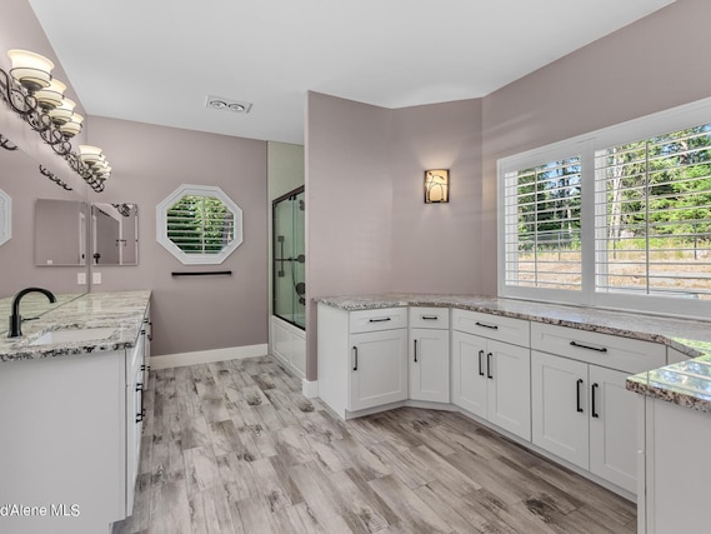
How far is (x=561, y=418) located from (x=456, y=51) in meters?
2.49

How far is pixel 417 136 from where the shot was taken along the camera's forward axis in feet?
11.7

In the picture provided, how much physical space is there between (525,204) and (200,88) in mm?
2870

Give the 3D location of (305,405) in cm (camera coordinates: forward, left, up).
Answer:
(313, 42, -115)

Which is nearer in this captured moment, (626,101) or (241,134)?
(626,101)

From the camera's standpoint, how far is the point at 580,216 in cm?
261

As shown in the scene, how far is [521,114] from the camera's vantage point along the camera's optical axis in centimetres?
304

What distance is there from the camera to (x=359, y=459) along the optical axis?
2.31m

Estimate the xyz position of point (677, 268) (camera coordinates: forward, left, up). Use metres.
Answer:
(2.14, -1.82, -0.01)

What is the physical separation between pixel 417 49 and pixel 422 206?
1338 mm

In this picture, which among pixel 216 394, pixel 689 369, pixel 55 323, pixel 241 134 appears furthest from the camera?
pixel 241 134

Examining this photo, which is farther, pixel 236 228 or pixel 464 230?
pixel 236 228

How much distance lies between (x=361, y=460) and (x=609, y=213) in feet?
7.28

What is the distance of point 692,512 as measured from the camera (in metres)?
0.97

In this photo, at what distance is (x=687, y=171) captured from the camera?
6.81 ft

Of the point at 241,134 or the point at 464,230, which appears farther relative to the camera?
the point at 241,134

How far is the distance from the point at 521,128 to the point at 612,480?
2.47 m

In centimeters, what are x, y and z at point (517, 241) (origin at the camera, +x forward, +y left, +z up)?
(305, -131, 20)

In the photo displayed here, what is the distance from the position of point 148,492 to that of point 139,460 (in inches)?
10.6

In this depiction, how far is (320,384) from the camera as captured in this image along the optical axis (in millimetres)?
3272

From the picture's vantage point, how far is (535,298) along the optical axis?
2.93 metres

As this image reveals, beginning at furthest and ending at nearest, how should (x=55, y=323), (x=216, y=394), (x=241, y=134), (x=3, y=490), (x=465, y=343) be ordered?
(x=241, y=134), (x=216, y=394), (x=465, y=343), (x=55, y=323), (x=3, y=490)

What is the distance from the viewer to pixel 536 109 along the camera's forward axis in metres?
2.93
